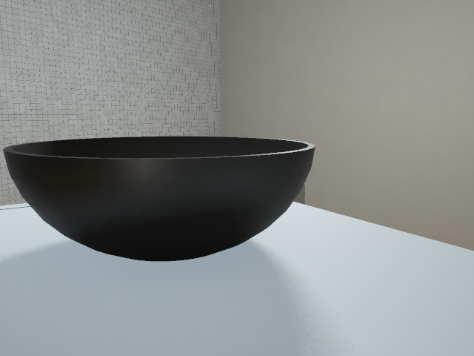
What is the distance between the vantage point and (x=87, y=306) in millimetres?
134

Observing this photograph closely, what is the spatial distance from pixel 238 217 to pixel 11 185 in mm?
2712

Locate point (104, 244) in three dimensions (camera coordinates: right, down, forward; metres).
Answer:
(-0.050, 0.025, 0.154)

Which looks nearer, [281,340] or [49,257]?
[281,340]

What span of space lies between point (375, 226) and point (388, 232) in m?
0.012

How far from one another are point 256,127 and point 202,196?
11.795 feet

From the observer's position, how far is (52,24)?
258.8cm

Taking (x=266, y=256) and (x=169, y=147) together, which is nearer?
(x=266, y=256)

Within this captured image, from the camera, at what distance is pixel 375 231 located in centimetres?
22.3

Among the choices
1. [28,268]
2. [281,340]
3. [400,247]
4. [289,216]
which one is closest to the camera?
[281,340]

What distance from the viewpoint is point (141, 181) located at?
13.2 cm

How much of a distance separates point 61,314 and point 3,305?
0.023 m

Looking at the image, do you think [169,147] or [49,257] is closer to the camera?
[49,257]

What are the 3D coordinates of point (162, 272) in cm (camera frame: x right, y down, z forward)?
(-3.0, 3.8, 16.4)

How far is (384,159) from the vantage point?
3017mm

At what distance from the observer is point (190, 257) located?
6.76 inches

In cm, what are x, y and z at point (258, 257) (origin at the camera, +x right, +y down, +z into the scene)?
(1.0, 3.5, 18.1)

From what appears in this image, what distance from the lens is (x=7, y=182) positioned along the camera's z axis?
97.22 inches

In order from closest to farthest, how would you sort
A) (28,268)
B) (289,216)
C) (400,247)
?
(28,268), (400,247), (289,216)

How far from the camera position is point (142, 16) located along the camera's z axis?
10.248 feet

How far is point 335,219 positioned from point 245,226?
4.23 inches

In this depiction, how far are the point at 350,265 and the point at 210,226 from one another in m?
0.065

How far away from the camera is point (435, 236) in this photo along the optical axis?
286.4 cm
